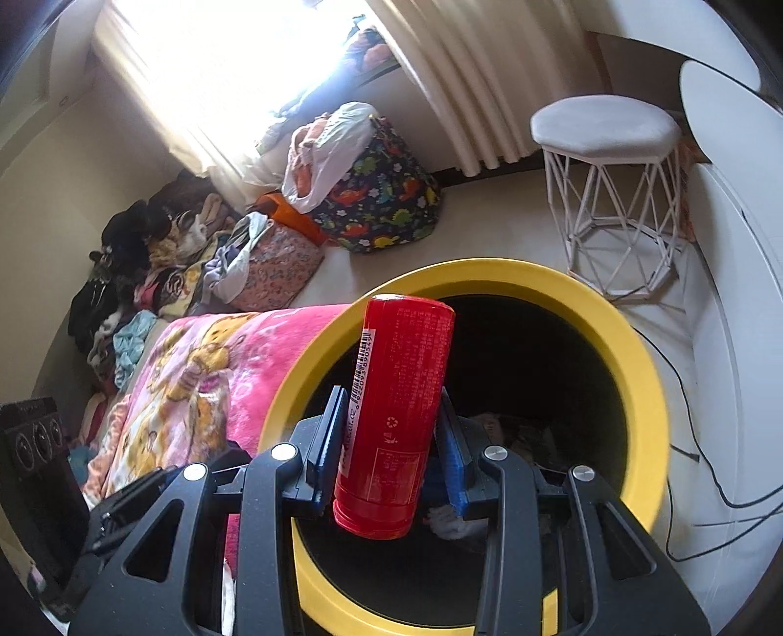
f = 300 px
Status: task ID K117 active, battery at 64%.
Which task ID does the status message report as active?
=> The active task ID is K117.
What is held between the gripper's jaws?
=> A red cylindrical container
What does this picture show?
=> A robotic gripper holds a red cylindrical container over a yellow-rimmed bin in a bright room with piles of clothes, a pink blanket and a white stool.
Would the red can at 396,416 make it through a 6 centimetres-wide passage?
=> Yes.
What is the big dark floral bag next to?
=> It is next to a smaller, pinkish patterned bag, near the curtained window.
Give the depth of the red can at 396,416 relative to the camera. Tell me briefly.
=> Estimated at 9.6 centimetres.
